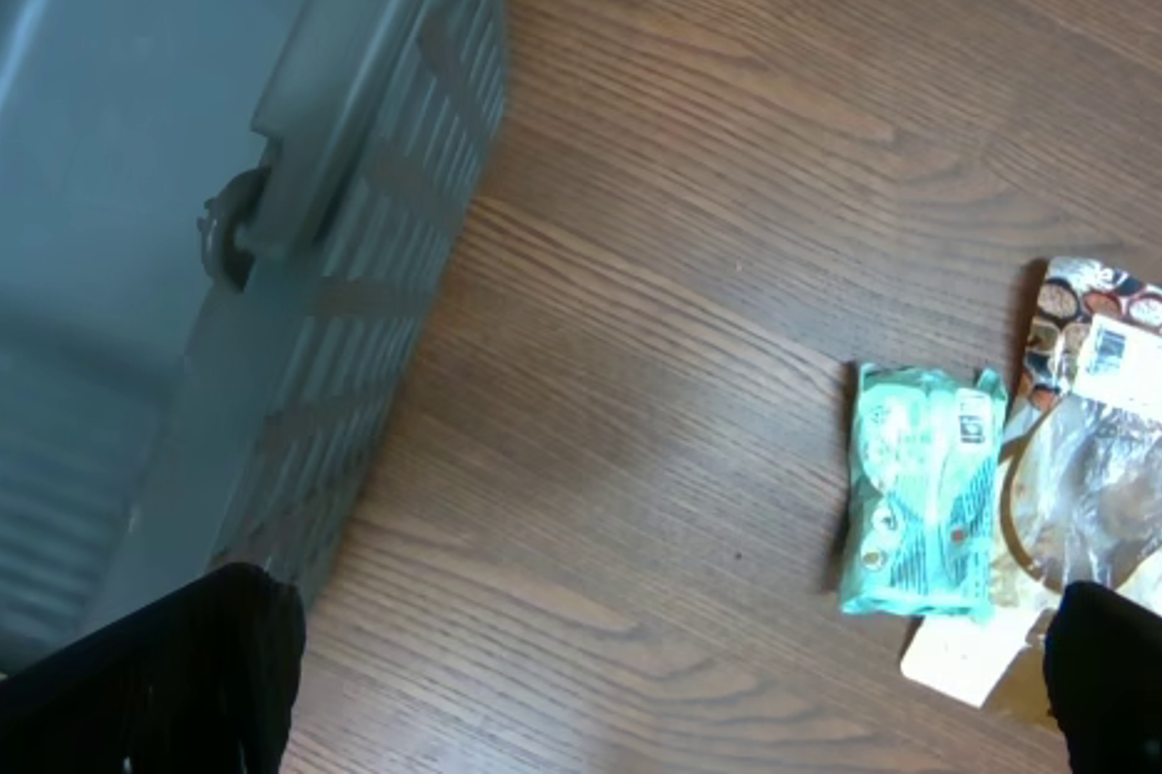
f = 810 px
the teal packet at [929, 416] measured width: 0.071 meters
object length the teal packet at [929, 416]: 0.115 meters
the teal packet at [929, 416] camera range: 0.389 meters
